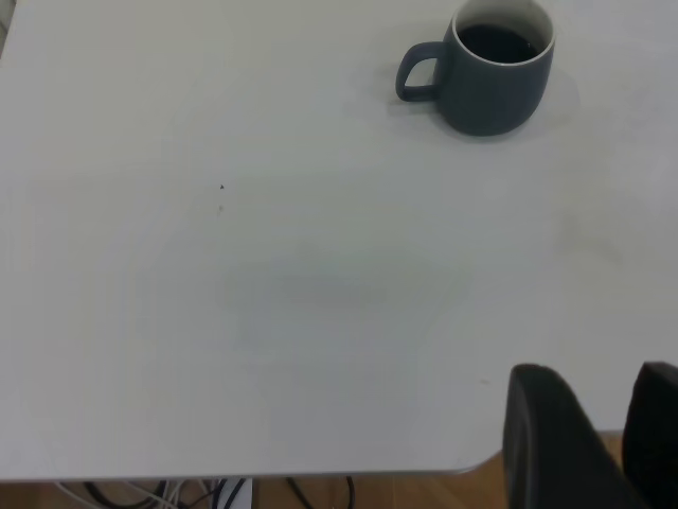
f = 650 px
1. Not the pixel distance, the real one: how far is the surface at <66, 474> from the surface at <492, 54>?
0.463 m
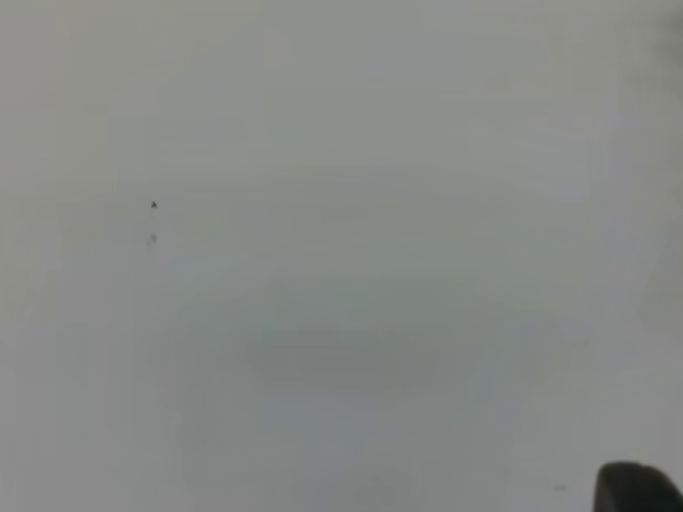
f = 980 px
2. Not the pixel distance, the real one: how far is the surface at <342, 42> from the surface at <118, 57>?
0.134 m
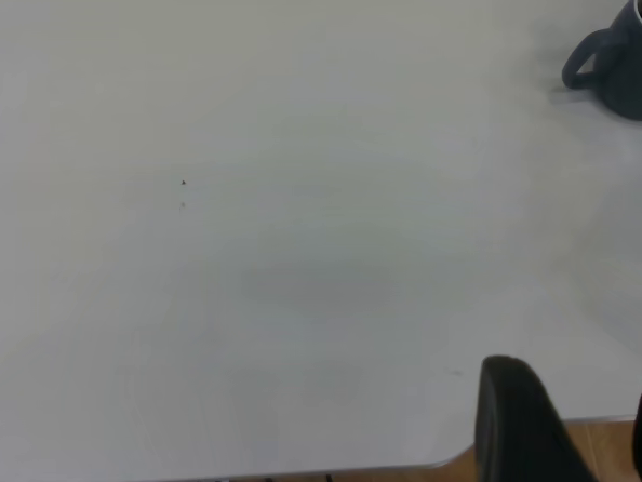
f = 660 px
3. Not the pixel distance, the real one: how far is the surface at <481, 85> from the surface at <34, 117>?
0.391 m
